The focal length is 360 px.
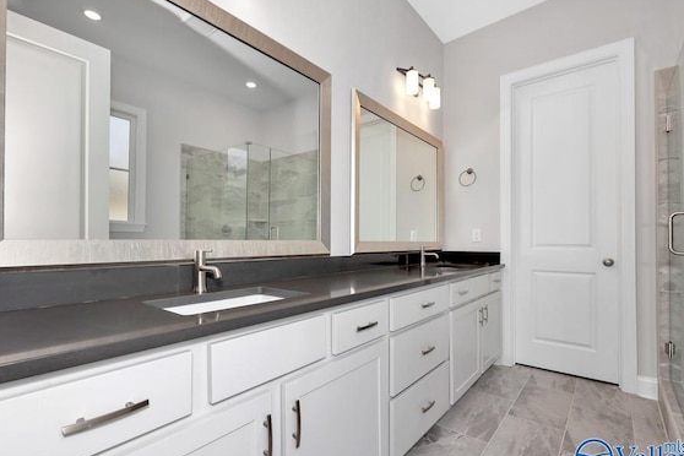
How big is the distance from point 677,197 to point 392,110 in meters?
1.73

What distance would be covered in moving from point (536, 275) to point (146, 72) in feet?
9.37

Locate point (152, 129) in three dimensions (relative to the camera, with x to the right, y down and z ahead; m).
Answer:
(-0.66, -0.34, 1.21)

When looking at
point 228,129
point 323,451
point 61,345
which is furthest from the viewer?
point 228,129

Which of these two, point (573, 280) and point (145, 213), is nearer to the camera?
point (145, 213)

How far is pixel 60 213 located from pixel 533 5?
3.40 m

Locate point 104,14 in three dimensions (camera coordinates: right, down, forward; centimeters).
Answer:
(-73, -66, 108)

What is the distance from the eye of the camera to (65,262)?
3.21 feet

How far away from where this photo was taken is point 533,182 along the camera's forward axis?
9.28ft

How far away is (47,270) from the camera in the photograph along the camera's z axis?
0.95 meters

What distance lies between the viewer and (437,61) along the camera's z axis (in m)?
3.18

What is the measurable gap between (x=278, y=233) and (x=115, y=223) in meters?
0.69

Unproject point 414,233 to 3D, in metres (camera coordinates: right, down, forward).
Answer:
(0.56, 0.04, 2.75)

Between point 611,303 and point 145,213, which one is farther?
point 611,303

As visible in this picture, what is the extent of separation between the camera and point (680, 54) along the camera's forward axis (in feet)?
6.81

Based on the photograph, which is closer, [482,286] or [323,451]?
[323,451]

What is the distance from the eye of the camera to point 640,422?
1995 millimetres

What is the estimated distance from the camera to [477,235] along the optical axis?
120 inches

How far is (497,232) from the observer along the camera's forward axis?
2935mm

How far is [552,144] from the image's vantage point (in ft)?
9.06

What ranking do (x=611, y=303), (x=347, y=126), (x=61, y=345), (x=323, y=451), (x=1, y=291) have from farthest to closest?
(x=611, y=303) > (x=347, y=126) > (x=323, y=451) > (x=1, y=291) > (x=61, y=345)

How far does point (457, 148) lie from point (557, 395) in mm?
1994

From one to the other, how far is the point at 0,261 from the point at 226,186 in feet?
2.38
